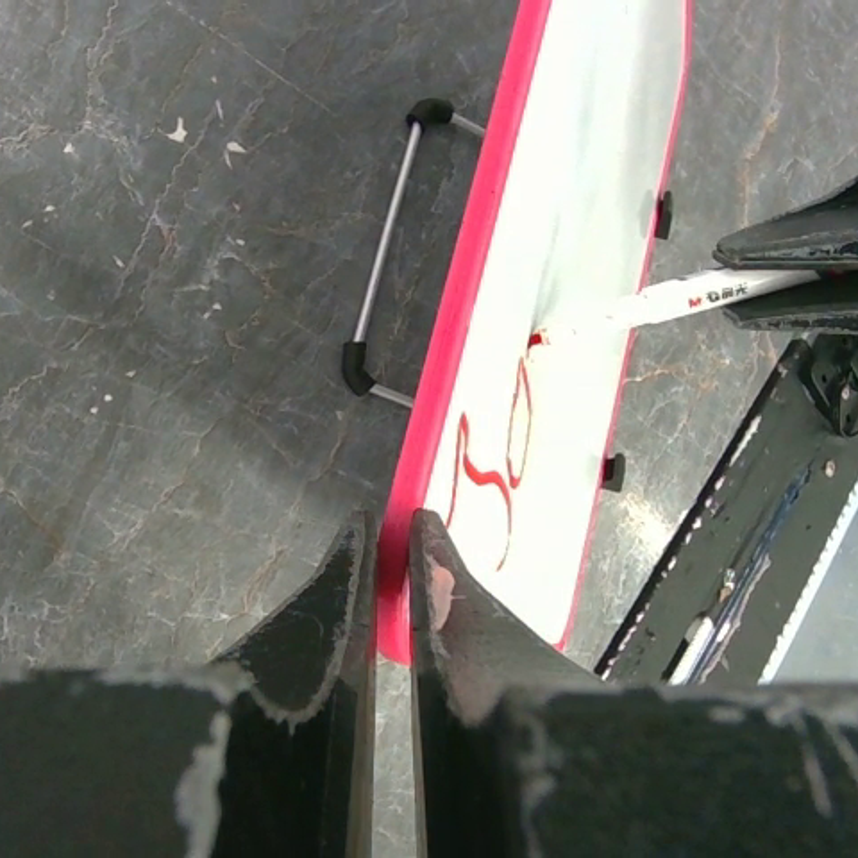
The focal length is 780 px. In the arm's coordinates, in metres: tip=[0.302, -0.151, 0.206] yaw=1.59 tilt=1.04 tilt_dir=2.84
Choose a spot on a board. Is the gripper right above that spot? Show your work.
Board: pixel (526, 272)
Going straight down, the gripper lands at: (174, 509)
Error right in the picture ~ 0.047 m
Error up in the picture ~ 0.061 m
Picture right, in the arm's axes = (cos(yaw), sin(yaw)) = (cos(1.59), sin(1.59)) = (-0.019, 1.000)
Picture up, in the arm's axes = (-sin(yaw), cos(yaw)) = (-1.000, -0.019)
Move = error right * picture right + error up * picture up = 0.047 * (-0.019, 1.000) + 0.061 * (-1.000, -0.019) = (-0.062, 0.046) m
Goal = tip + move = (0.302, -0.151) + (-0.062, 0.046) = (0.240, -0.105) m
Length of the move = sqrt((-0.062)**2 + 0.046**2) = 0.077 m
Lined up (within 0.02 m)? 0.077 >= 0.02, so no
